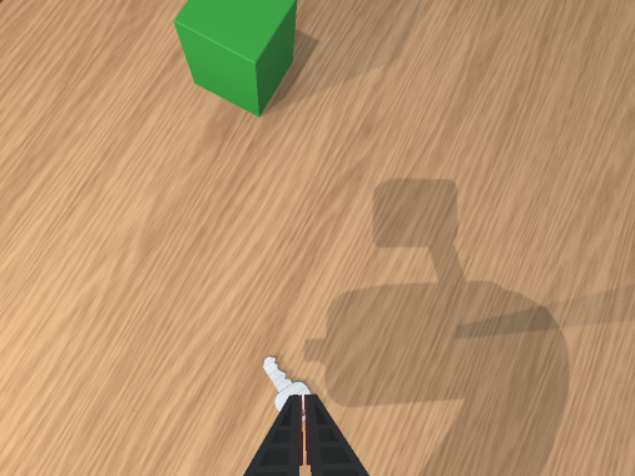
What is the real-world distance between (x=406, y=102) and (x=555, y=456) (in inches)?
9.66

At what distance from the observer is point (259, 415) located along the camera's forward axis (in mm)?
180

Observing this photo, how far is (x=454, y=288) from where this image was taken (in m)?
0.213

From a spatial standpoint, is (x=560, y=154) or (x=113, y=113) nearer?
(x=113, y=113)

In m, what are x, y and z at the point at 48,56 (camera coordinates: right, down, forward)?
(-0.172, -0.114, 0.213)

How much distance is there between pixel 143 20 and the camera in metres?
0.228

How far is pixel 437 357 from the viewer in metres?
0.201

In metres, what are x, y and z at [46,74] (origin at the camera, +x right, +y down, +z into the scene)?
(-0.171, -0.102, 0.210)

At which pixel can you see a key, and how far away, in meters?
[283, 385], 0.183 meters

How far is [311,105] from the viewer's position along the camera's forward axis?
23.0cm

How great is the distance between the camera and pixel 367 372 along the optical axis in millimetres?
193

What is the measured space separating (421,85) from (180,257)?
0.661ft

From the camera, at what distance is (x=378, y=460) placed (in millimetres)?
182

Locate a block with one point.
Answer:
(238, 35)

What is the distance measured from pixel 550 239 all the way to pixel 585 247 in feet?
0.084

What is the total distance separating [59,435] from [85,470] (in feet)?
0.077

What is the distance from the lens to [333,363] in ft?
0.629
